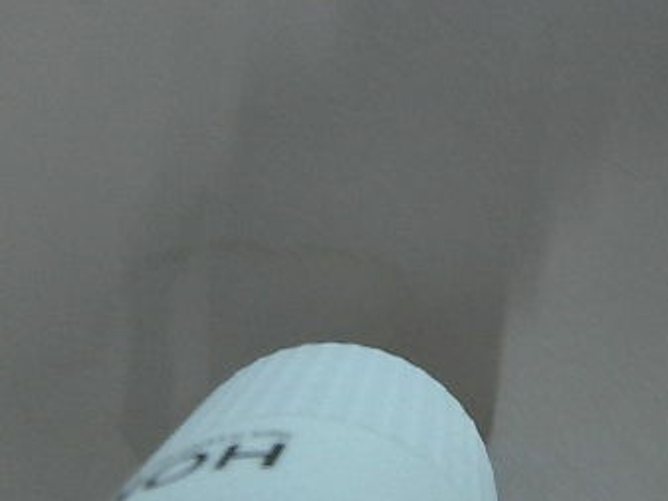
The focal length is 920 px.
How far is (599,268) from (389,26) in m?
0.09

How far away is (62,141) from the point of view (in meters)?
0.25

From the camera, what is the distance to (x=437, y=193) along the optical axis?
242 mm

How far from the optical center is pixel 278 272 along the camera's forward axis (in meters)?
0.25

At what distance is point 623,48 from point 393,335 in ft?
0.32

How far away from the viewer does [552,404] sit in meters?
0.25

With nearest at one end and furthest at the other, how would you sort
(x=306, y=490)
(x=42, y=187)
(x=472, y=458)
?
(x=306, y=490) → (x=472, y=458) → (x=42, y=187)

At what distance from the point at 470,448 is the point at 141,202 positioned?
0.400 ft

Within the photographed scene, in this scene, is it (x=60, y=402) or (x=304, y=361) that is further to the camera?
(x=60, y=402)

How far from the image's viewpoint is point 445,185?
0.793ft

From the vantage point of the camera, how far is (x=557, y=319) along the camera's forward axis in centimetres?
24.3

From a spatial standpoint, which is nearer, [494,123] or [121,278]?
[494,123]

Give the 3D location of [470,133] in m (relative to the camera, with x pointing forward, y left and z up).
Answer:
(0.239, -0.036, 0.031)

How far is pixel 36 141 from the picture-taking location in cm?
25.5

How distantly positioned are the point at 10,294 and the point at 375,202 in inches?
4.06

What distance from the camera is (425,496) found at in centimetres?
14.3

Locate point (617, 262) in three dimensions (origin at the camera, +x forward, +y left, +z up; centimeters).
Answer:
(23.9, -7.5, -0.3)

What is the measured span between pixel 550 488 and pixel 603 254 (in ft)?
0.22

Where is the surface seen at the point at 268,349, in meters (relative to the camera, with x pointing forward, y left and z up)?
(0.256, 0.017, -0.027)

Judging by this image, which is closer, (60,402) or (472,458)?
(472,458)

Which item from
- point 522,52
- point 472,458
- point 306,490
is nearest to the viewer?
point 306,490

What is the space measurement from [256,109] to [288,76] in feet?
0.04

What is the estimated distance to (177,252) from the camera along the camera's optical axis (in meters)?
0.25
